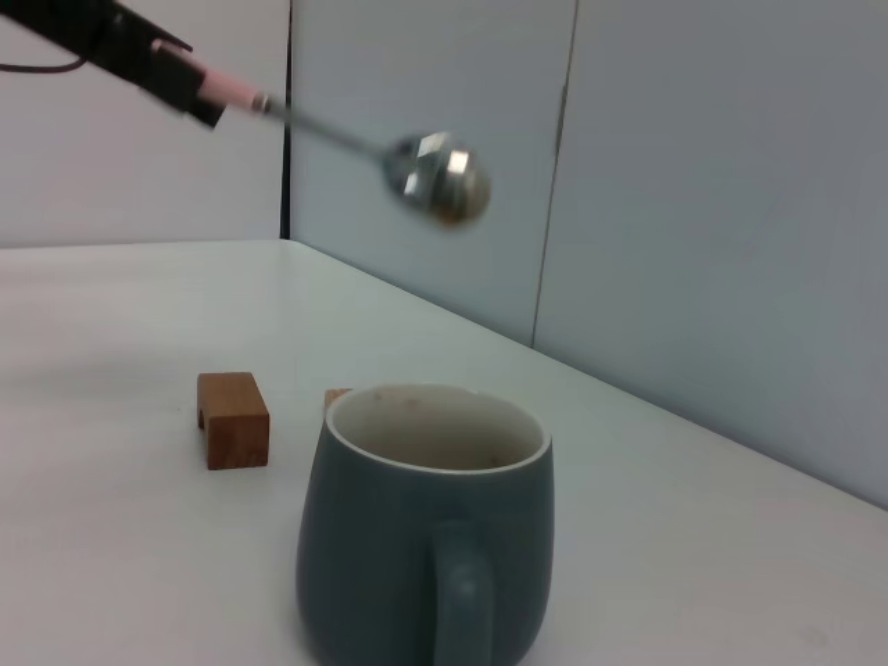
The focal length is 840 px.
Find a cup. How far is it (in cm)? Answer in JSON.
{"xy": [423, 568], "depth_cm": 25.2}
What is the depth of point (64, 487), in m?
0.390
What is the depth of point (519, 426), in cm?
30.6
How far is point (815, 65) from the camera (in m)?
0.468
